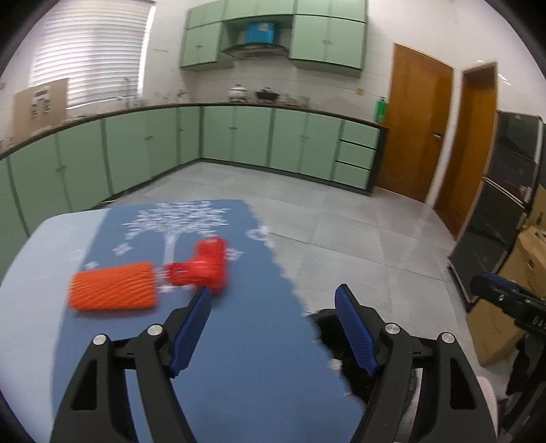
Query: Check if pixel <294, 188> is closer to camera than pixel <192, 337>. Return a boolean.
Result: False
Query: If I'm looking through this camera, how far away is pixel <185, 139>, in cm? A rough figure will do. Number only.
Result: 206
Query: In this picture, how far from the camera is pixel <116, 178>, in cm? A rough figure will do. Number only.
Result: 136
